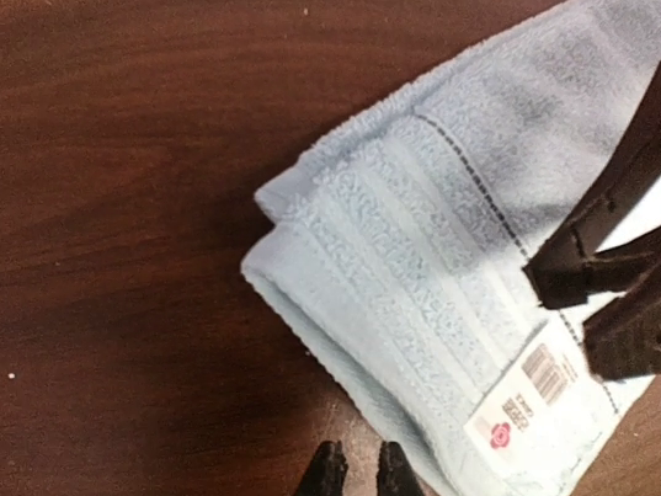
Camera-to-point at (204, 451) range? Close to 11.6 centimeters.
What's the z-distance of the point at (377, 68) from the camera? The camera is 13.9 centimeters from the point at (377, 68).
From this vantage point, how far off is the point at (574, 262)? Depth: 9.2 centimeters.
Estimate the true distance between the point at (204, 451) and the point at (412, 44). About 16.0 centimeters, straight-line.
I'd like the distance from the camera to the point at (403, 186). Close to 11.4 centimeters.
